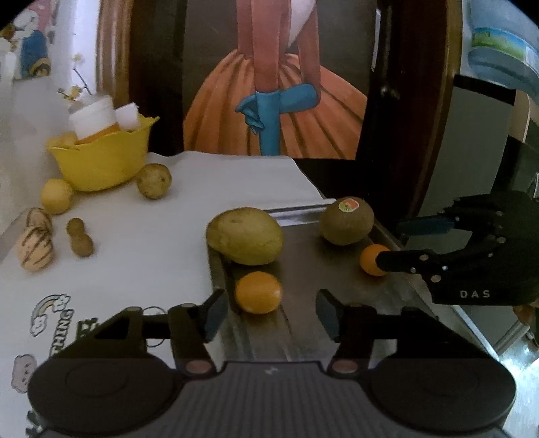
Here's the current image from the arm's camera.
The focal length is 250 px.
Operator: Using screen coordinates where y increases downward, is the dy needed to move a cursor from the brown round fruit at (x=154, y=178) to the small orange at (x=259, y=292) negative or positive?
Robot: positive
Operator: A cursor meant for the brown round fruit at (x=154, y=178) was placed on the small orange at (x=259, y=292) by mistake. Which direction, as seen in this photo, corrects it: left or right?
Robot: left
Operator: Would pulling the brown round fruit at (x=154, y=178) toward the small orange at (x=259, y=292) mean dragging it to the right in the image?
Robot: yes
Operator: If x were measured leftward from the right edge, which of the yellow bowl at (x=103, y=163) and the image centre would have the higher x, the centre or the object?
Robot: the object
